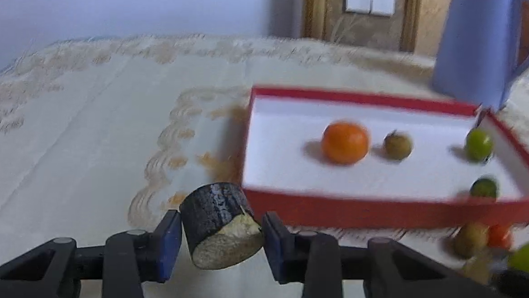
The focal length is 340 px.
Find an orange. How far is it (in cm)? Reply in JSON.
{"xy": [346, 142], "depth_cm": 28.5}
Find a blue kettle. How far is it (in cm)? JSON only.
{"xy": [477, 69], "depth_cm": 41.3}
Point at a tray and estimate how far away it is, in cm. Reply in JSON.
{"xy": [289, 177], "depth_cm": 28.7}
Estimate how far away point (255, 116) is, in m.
0.382
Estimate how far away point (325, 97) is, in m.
0.376
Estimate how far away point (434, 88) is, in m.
0.498
